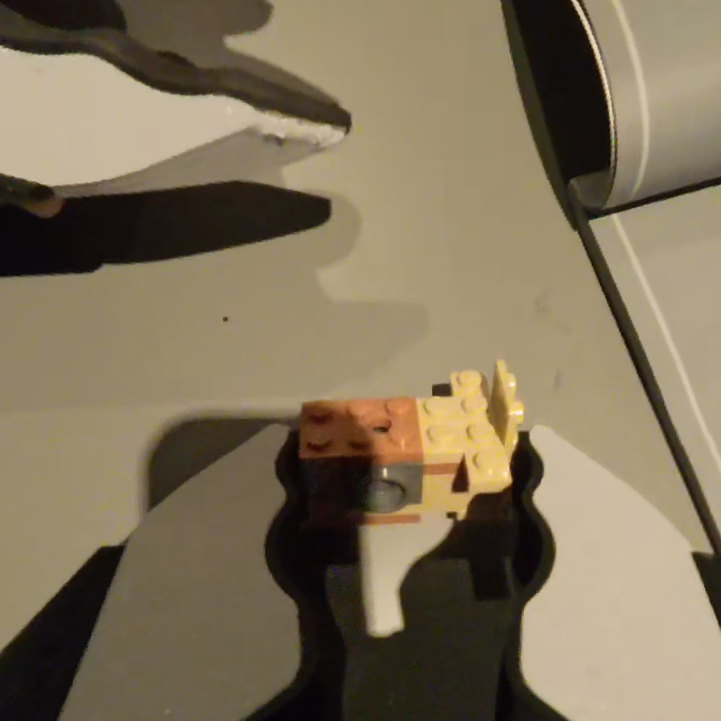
* **viewer distance to the point at [509, 58]:** 7 inches
* **the point at [186, 15] depth value:** 8 inches
* **closest to lens, the point at [18, 114] or the point at [640, 20]:** The point at [18, 114]
* **closer: the point at [282, 284] or the point at [24, 661]:** The point at [24, 661]
* **the point at [58, 622] depth from viewpoint:** 3 inches
* **the point at [282, 284] to the point at [186, 15] dist:** 3 inches
